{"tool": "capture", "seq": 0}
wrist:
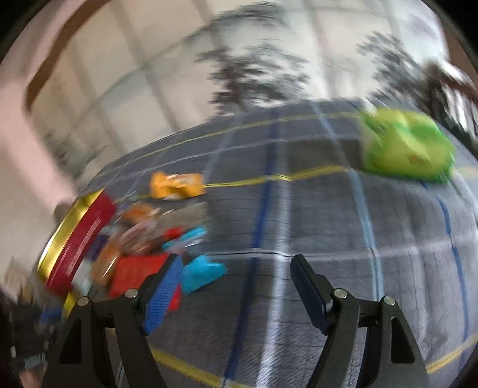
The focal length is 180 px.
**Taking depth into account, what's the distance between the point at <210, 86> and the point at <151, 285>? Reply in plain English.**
It comes to 101.2 cm.

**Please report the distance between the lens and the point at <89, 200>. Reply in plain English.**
Depth: 34.0 cm.

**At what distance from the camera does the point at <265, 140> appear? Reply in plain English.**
Depth: 30.8 cm.

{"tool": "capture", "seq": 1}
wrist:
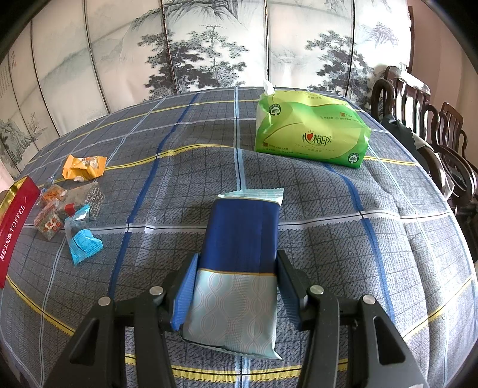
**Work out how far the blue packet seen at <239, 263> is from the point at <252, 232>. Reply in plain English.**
Just about 2.2 cm.

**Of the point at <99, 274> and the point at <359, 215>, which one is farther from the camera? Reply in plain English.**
The point at <359, 215>, I'd say.

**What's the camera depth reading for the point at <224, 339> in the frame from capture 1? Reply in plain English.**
About 7.9 cm.

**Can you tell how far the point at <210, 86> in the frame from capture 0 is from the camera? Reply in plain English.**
Looks like 82.4 cm.

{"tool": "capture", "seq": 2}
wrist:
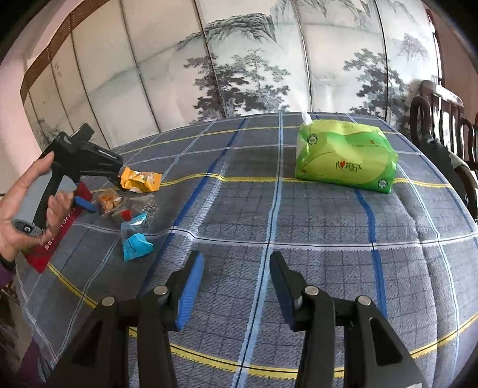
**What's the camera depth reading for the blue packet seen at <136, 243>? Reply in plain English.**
I'd say 18.0 cm.

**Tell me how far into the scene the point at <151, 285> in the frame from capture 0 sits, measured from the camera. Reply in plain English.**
Roughly 7.7 cm from the viewpoint.

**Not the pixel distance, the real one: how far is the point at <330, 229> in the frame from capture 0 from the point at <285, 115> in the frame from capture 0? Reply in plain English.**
~33.0 cm

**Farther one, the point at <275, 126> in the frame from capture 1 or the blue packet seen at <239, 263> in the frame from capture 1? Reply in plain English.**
The point at <275, 126> in the frame from capture 1 is deeper.

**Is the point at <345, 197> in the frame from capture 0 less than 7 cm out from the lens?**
no

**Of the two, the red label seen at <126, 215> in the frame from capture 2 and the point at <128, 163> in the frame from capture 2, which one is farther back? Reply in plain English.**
I'd go with the point at <128, 163> in the frame from capture 2.

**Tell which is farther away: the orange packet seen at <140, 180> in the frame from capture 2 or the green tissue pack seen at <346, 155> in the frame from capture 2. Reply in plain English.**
The orange packet sits farther back.

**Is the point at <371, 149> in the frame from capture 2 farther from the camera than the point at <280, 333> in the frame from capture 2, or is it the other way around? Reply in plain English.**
Farther: the point at <371, 149> in the frame from capture 2

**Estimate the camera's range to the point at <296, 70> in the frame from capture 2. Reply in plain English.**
Close to 72.7 cm.

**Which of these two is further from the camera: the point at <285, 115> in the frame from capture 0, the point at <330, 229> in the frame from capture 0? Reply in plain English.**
That's the point at <285, 115> in the frame from capture 0.

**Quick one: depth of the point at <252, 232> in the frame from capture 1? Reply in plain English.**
I'd say 11.9 cm.

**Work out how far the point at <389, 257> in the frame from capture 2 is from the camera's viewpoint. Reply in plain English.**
The point at <389, 257> in the frame from capture 2 sits about 11.8 cm away.

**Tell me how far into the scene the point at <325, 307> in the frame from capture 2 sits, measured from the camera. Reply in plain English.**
6.1 cm from the camera.

